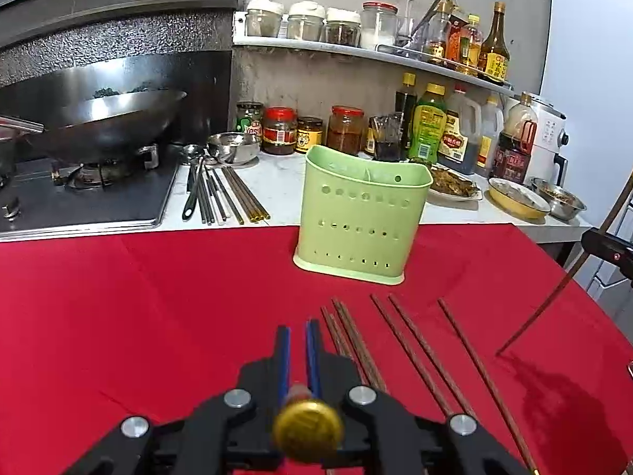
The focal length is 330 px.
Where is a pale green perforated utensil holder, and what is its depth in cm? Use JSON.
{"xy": [360, 211], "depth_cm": 34.6}
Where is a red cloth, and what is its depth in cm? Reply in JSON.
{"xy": [61, 338], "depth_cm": 26.2}
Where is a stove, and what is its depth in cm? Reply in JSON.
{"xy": [47, 199], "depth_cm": 48.7}
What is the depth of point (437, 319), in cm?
34.2
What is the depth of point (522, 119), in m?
0.69
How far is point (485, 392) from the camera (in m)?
0.26
